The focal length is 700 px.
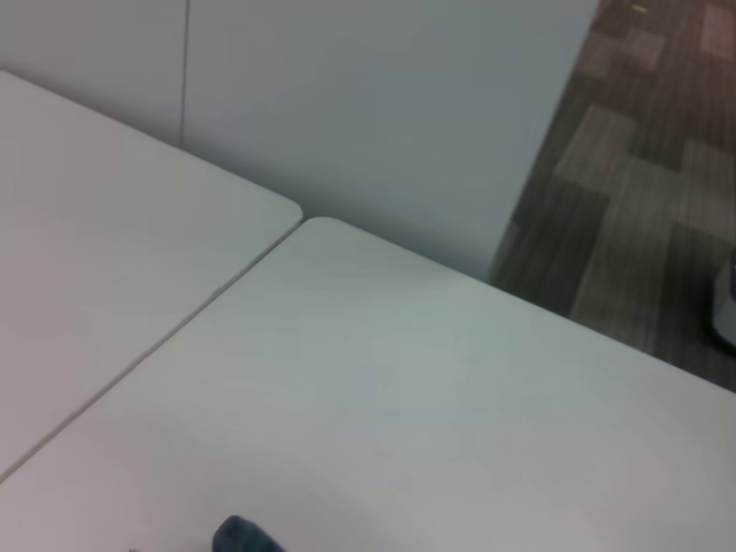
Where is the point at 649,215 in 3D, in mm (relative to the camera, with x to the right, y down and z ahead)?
(1042, -231, 2549)

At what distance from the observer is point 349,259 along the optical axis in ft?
2.355

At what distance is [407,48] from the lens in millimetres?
672

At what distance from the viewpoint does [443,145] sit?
70.8 centimetres

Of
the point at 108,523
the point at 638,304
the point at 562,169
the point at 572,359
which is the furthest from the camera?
the point at 562,169

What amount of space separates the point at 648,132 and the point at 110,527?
3191mm

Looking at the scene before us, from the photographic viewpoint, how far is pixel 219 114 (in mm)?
804

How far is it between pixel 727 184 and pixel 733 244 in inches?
20.39

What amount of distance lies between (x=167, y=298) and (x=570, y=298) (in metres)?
1.633

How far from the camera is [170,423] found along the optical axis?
51.4 cm

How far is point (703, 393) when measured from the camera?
65.7 cm

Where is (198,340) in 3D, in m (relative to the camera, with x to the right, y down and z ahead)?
(-0.135, 0.051, 0.585)

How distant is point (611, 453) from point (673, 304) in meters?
1.723

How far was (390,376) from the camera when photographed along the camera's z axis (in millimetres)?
596

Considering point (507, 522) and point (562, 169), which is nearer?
point (507, 522)

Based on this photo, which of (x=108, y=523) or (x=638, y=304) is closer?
(x=108, y=523)

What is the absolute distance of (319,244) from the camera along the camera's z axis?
0.728 m

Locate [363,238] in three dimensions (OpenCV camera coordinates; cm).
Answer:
(0.4, -4.4, 75.3)

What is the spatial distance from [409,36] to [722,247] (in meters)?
2.173

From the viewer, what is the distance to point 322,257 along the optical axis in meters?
0.713

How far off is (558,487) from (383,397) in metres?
0.150

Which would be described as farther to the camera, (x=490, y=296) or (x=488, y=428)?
(x=490, y=296)

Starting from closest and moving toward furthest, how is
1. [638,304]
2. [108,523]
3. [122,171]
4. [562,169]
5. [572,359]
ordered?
[108,523]
[572,359]
[122,171]
[638,304]
[562,169]
